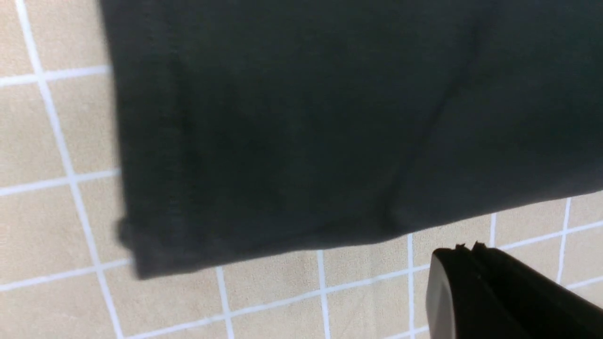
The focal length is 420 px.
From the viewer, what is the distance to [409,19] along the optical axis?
170 mm

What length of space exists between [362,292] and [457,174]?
7.6 cm

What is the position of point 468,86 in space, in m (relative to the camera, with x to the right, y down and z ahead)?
(0.072, -0.038, 0.186)

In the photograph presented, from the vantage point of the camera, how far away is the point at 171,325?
19.4 centimetres

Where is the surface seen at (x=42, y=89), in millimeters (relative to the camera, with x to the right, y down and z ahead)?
(-91, -30, 149)

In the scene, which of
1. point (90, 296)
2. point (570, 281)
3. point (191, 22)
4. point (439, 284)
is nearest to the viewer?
point (439, 284)

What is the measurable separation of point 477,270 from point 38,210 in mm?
155

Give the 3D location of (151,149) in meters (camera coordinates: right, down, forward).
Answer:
(-0.058, -0.010, 0.164)

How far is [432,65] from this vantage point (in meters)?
0.177

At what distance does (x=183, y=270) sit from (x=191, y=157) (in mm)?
52

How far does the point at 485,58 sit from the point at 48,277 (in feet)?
0.666

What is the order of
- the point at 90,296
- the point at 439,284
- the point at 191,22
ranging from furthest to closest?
the point at 90,296, the point at 191,22, the point at 439,284

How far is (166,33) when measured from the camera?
0.152 m

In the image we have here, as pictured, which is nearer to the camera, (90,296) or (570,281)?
(90,296)

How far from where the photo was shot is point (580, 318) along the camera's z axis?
3.34 inches

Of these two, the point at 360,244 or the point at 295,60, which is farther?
the point at 360,244

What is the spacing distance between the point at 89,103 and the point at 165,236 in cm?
5.9

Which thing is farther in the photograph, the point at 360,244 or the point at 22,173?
the point at 360,244

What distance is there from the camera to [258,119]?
16.8 centimetres

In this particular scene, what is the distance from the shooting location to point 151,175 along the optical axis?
16.7 centimetres

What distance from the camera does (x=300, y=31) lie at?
0.530ft

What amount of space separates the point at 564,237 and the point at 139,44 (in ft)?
0.782

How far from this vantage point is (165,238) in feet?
0.581
